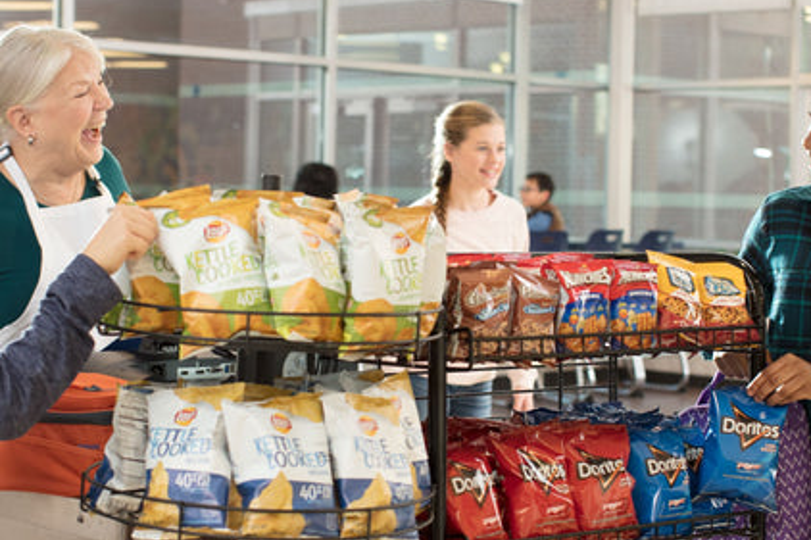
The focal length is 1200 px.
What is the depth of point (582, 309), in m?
1.81
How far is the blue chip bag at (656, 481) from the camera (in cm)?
193.5
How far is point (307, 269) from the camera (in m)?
1.53
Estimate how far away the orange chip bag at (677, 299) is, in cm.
191.5
